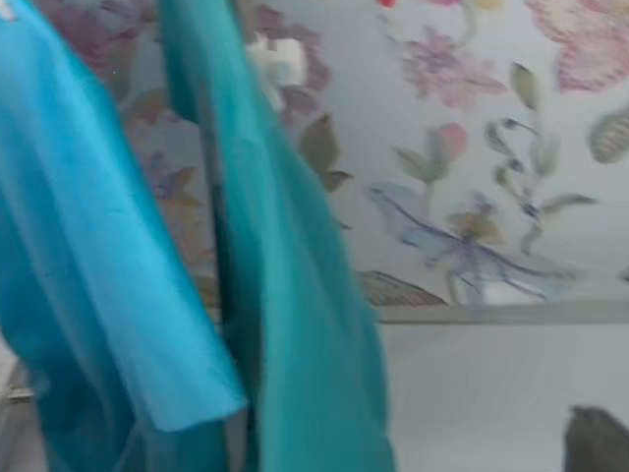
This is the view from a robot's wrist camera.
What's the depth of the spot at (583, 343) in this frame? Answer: 72.5 centimeters
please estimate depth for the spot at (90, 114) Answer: 26.6 centimeters
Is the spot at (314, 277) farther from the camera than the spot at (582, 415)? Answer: yes
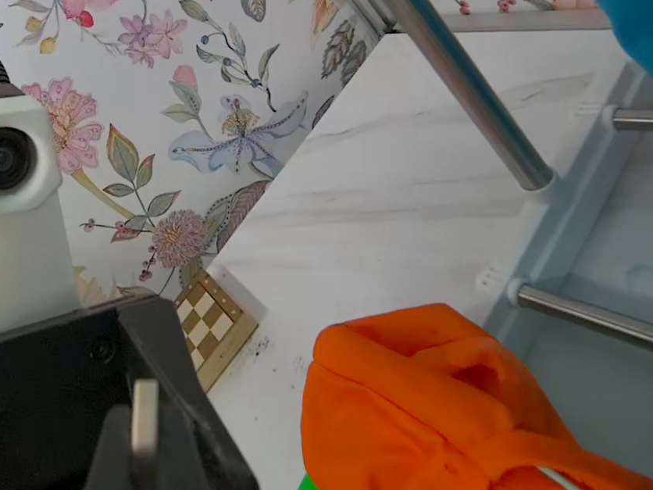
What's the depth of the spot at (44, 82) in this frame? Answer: 60.5 centimeters
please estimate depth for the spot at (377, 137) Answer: 70.2 centimeters
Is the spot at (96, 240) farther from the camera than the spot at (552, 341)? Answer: yes
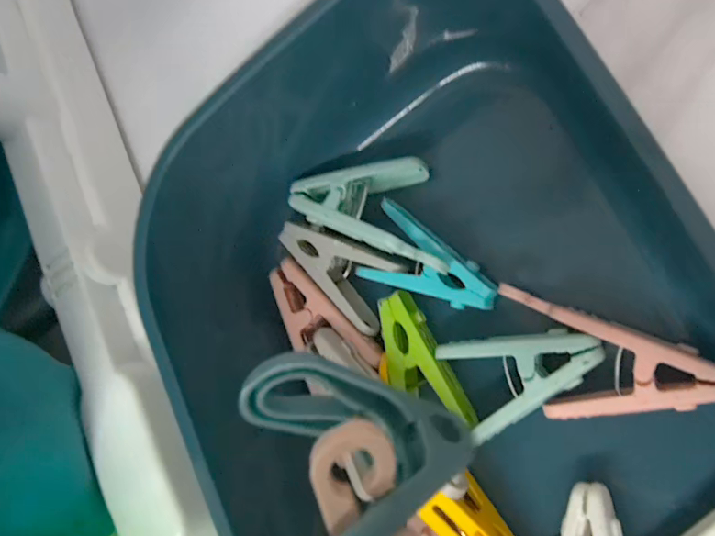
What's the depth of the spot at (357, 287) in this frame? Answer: 24.7 centimeters
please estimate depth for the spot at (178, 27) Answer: 31.0 centimeters
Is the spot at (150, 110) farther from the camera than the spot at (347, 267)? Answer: yes
